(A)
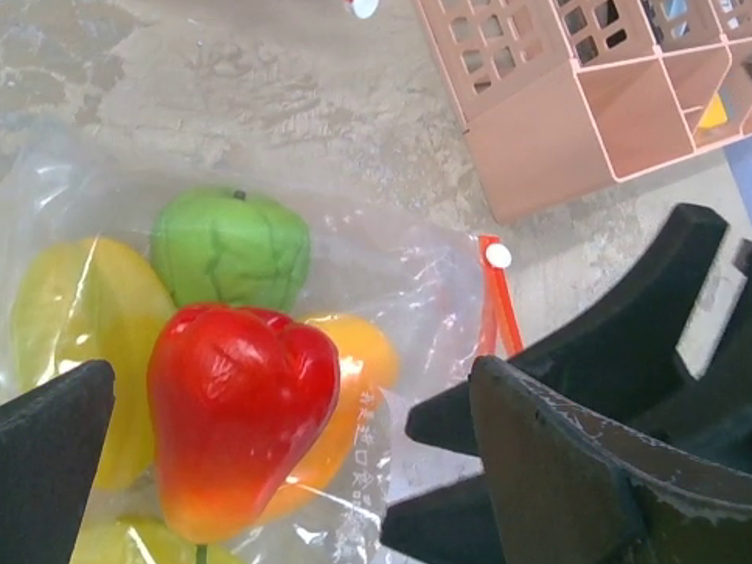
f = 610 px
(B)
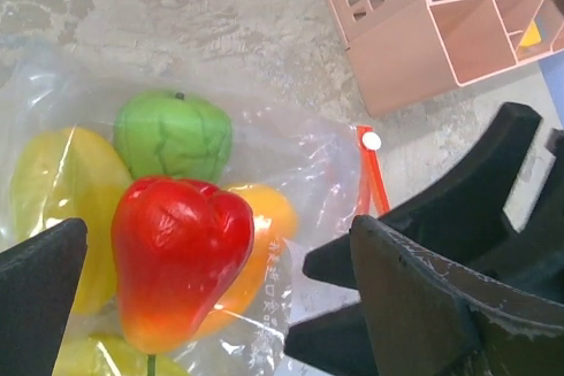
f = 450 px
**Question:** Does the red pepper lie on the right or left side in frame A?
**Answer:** left

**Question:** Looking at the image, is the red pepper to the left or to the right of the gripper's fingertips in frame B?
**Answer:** left

